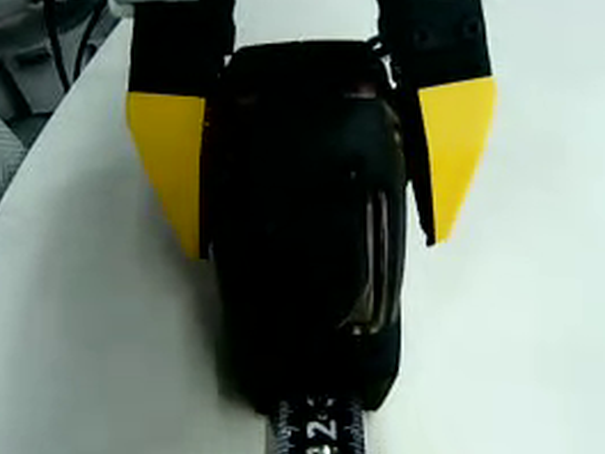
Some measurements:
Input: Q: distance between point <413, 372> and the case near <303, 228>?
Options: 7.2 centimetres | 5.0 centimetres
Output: 7.2 centimetres
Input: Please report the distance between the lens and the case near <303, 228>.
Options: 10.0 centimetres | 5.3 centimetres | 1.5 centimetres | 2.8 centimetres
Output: 10.0 centimetres
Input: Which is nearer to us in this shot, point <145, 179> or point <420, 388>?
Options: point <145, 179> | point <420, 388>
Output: point <420, 388>
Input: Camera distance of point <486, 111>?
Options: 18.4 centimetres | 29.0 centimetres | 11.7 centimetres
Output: 11.7 centimetres
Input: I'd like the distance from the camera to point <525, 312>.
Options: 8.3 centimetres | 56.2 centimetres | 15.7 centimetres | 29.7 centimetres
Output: 15.7 centimetres
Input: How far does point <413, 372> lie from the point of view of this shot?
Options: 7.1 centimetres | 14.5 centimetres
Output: 14.5 centimetres
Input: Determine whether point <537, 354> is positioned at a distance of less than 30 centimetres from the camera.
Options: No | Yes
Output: Yes
